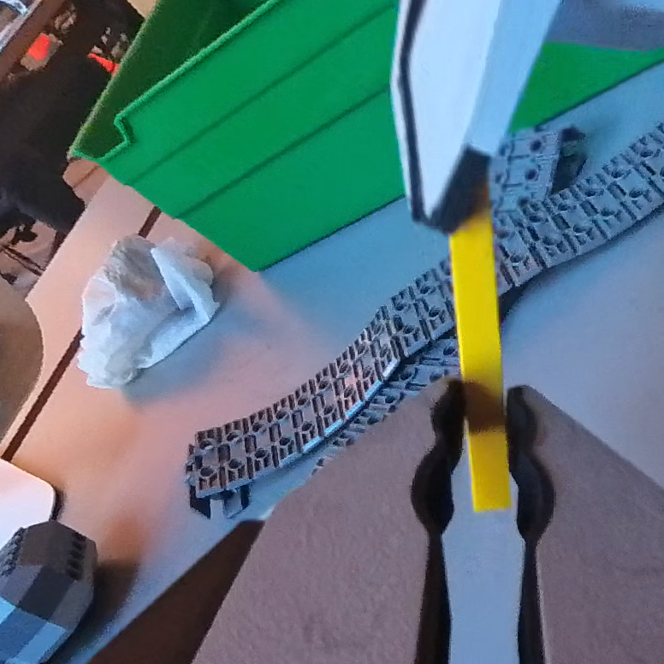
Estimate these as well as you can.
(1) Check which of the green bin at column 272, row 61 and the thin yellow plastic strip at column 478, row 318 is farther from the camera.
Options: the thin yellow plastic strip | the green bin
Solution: the green bin
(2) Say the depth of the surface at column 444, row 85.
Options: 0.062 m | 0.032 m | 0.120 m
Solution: 0.120 m
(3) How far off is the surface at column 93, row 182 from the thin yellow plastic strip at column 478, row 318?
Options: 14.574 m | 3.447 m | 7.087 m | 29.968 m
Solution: 3.447 m
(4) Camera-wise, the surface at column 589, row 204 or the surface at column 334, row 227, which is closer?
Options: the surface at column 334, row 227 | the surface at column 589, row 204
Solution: the surface at column 589, row 204
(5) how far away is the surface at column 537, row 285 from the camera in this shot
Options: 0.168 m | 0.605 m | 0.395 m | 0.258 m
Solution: 0.258 m
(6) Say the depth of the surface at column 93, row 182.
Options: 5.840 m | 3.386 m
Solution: 3.386 m
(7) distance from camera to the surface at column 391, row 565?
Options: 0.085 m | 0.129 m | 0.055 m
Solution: 0.085 m
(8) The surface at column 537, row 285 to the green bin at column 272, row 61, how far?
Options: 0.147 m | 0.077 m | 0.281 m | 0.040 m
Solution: 0.147 m
